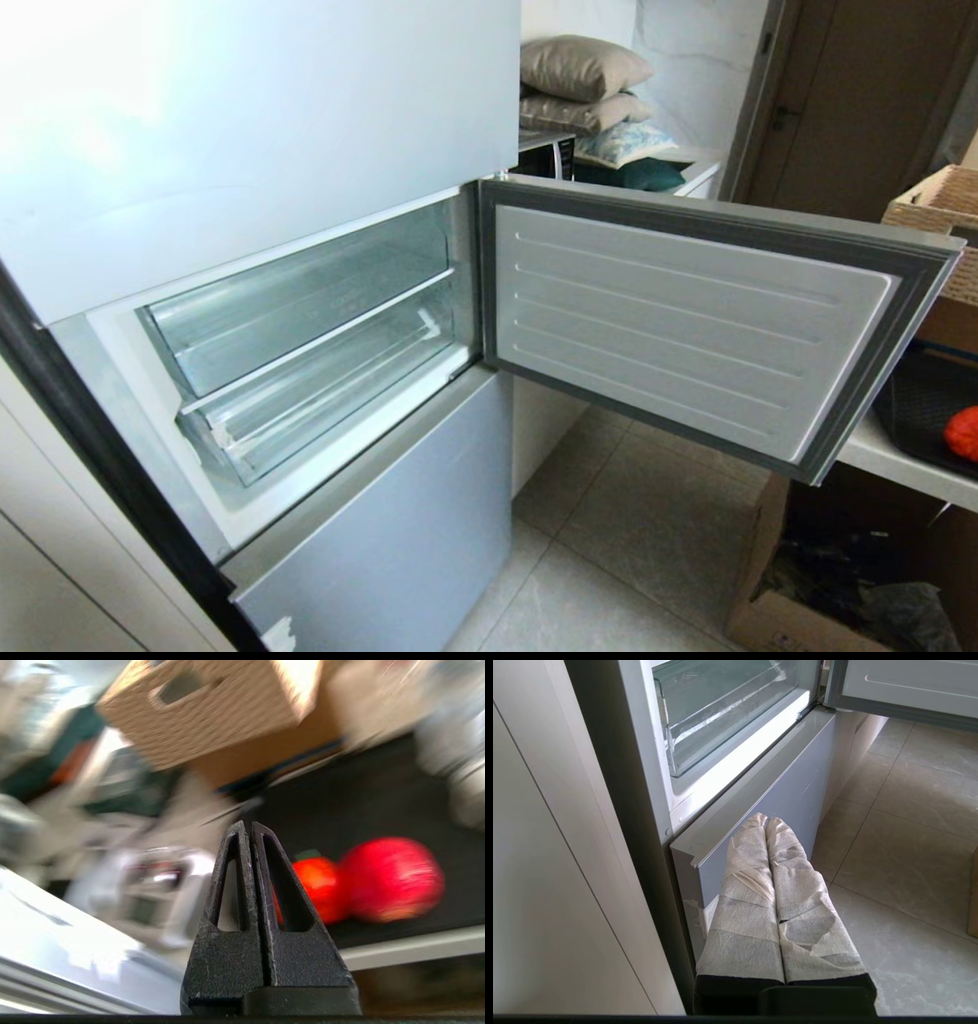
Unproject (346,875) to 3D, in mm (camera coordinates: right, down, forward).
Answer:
(111, 36, 361)

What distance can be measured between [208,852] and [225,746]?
18.2cm

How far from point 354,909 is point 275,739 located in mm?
334

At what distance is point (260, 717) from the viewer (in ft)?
1.605

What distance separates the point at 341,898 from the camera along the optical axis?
35.8 cm

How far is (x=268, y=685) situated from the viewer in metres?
0.452

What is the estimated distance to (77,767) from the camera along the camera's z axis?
127.9 cm

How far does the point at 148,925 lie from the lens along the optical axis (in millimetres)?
544

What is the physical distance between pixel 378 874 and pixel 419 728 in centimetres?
29.9

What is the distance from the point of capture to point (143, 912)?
0.569 metres

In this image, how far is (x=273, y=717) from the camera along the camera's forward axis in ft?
1.597

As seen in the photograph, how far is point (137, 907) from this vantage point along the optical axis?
0.586 metres

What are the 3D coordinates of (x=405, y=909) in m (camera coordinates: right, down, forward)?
(0.158, 0.066, 0.327)

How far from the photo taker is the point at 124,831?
799 mm

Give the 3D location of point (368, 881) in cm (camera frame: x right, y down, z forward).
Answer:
(12.3, 3.9, 32.9)

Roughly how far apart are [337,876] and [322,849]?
9.2cm
